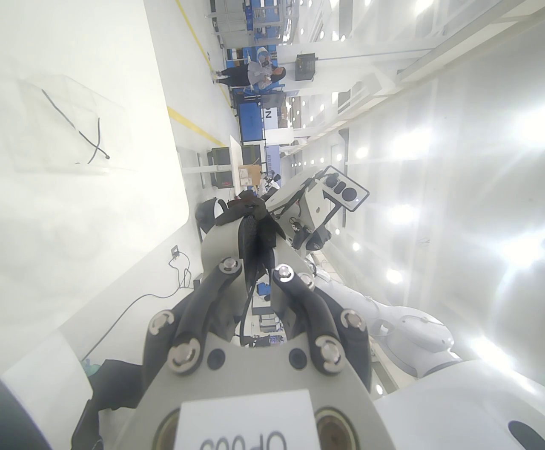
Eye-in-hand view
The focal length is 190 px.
Prompt: How far away does pixel x=356, y=240 sit from the point where this was shot in cm?
Response: 556

Prompt: What's the distance from my viewpoint to pixel x=466, y=162 in cm?
Response: 323

Prompt: How far is pixel x=199, y=237 from where the picture was taken in cm?
Response: 242

Prompt: What distance separates pixel x=305, y=343 from the camera in cm?
Response: 6

